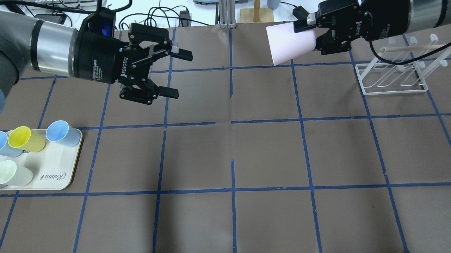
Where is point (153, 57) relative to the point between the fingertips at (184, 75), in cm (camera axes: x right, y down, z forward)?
-3.8, -1.6, -5.9
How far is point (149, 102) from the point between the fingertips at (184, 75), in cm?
8.5
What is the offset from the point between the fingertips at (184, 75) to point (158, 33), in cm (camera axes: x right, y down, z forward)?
-2.9, -5.3, -6.4
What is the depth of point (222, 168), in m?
0.817
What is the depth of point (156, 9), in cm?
123.2
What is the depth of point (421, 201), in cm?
74.4
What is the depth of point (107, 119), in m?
0.911
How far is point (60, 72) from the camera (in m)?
0.364
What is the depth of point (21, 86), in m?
0.996
